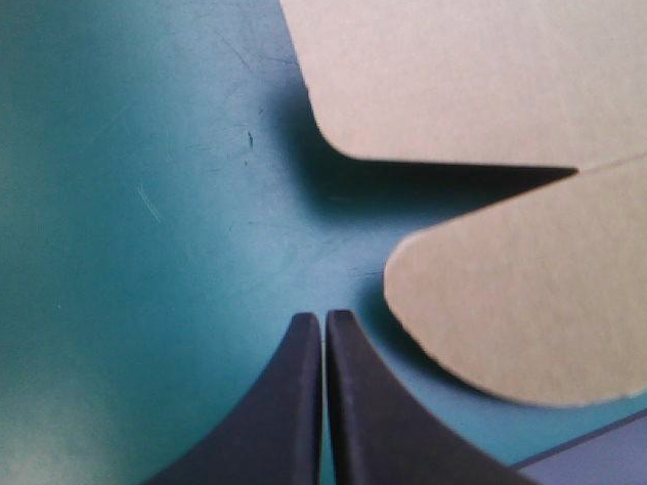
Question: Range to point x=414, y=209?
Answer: Its depth is about 23.6cm.

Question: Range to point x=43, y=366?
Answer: Its depth is about 20.4cm.

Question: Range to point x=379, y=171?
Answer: Its depth is about 23.8cm.

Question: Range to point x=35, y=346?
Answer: Its depth is about 20.5cm.

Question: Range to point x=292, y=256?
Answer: Its depth is about 22.4cm.

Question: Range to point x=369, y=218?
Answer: Its depth is about 23.2cm.

